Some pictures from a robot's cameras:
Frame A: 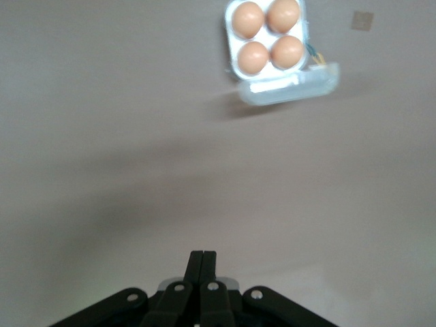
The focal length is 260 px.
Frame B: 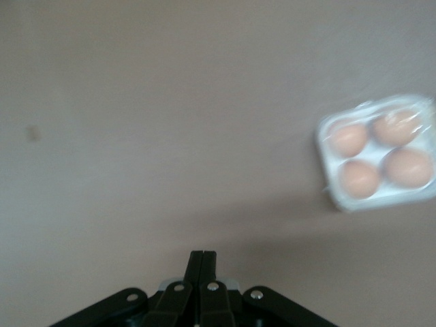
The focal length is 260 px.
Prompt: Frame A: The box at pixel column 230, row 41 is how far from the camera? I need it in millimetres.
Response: 342

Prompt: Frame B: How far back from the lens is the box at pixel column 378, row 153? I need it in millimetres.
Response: 264

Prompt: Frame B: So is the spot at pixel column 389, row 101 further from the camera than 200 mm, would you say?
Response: Yes

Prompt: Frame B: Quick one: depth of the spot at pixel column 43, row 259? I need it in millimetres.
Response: 496

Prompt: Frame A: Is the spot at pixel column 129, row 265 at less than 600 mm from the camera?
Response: Yes

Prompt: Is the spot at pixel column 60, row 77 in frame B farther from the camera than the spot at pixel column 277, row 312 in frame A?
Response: Yes

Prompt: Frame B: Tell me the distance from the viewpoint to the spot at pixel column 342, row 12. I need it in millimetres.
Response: 291

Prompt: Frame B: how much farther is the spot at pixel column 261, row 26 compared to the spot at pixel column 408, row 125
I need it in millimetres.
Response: 80

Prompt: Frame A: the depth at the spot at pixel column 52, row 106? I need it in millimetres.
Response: 378

